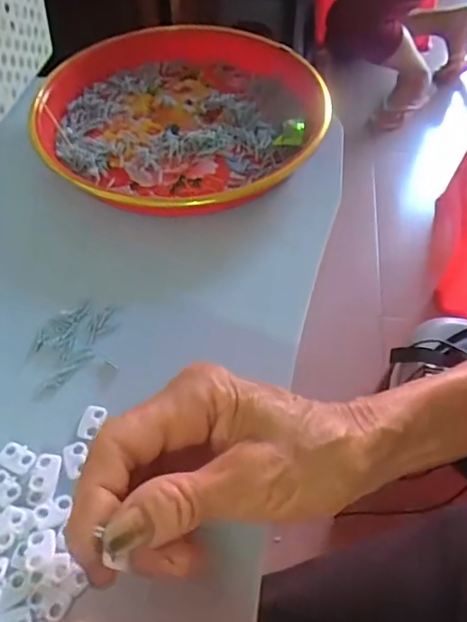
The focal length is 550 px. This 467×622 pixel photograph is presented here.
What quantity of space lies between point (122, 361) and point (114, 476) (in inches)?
4.58

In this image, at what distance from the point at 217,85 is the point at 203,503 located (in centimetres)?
38.3

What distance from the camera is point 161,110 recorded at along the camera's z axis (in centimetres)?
45.3

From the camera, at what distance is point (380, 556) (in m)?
0.382

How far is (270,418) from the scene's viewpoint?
0.705 ft

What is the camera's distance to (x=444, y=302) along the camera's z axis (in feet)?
3.929

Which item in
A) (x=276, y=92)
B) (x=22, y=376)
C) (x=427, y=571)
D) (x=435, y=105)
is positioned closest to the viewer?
(x=22, y=376)

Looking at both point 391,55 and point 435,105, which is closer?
point 391,55

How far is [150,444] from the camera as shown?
211 mm

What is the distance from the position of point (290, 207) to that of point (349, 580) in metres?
0.288

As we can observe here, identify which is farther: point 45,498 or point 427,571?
point 427,571

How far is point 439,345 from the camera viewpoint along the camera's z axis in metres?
0.780

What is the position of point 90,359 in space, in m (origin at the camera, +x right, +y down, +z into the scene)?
(-0.081, 0.027, 0.312)

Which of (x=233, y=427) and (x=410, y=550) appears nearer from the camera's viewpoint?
(x=233, y=427)

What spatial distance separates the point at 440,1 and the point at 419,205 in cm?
79.3

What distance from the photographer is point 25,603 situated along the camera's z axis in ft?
0.779

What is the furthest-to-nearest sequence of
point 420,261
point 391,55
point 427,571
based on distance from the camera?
point 420,261
point 391,55
point 427,571

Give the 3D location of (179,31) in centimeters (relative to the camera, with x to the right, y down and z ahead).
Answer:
(-4.5, -23.6, 45.6)

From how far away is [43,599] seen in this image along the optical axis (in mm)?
238

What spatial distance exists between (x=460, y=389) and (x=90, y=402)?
188 millimetres

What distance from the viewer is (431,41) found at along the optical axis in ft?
6.089

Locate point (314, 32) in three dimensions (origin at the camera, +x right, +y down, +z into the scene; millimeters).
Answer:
(364, -1254, 2438)

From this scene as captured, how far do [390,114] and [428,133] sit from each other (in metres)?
0.144
